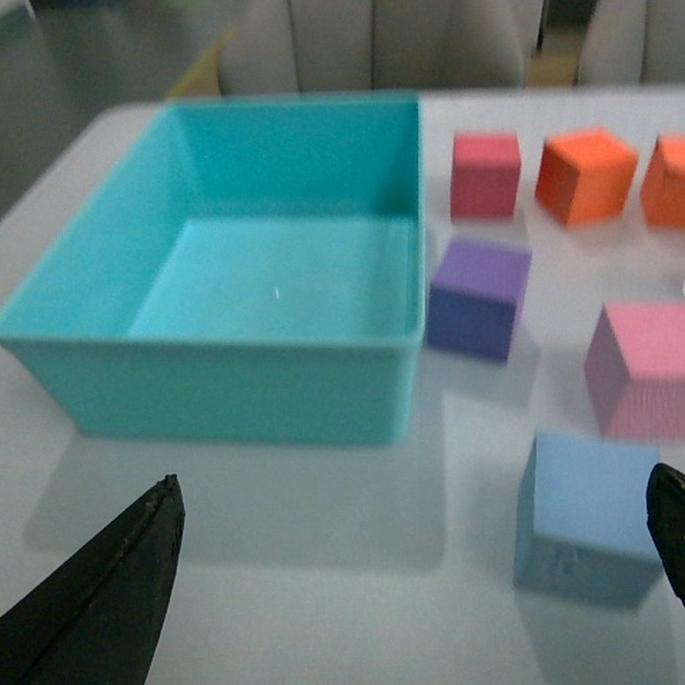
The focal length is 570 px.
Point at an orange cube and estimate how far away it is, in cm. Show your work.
Location: (587, 167)
Edges: (575, 225), (596, 128)
Size in pixels = √((596 − 575)² + (225 − 128)²) = 99 px
True size ≈ 8.9 cm
Depth = focal length × true size / size in pixels = 570 × 8.9 / 99 = 51.2 cm
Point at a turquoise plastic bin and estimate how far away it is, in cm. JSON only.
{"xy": [229, 293], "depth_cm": 48.1}
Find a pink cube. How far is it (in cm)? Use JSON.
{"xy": [660, 370], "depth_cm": 31.1}
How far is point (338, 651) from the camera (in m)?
0.279
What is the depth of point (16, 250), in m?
0.555
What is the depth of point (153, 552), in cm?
8.7
